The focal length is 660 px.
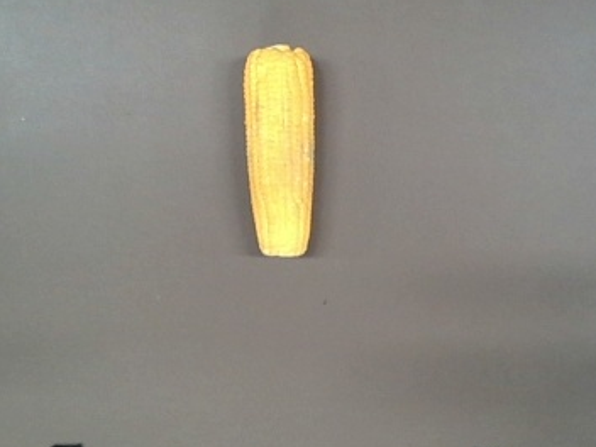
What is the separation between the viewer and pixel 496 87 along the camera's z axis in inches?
20.04

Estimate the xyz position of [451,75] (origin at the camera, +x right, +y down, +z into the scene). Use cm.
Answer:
(12.0, -11.6, 50.9)

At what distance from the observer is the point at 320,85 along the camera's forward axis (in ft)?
1.677

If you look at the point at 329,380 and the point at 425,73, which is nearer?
the point at 425,73

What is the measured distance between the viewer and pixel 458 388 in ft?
1.778

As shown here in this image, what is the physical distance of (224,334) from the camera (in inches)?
21.20

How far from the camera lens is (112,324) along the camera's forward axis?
538 mm

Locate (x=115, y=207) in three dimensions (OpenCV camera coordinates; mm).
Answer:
(-144, -13, 526)

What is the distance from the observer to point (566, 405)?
54.3cm

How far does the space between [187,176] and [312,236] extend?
110 millimetres

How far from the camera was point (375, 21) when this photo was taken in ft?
1.654

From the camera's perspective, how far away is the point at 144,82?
0.513 metres

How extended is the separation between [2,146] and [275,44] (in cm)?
22.7

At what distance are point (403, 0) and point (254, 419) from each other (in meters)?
0.358

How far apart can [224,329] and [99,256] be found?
0.116 m

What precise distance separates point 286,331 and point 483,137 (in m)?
0.222

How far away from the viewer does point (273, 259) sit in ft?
1.738

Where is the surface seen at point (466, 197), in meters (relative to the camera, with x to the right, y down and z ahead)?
(0.136, -0.021, 0.521)

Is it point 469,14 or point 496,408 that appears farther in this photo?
point 496,408

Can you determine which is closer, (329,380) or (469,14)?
(469,14)

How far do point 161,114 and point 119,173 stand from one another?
0.058 meters
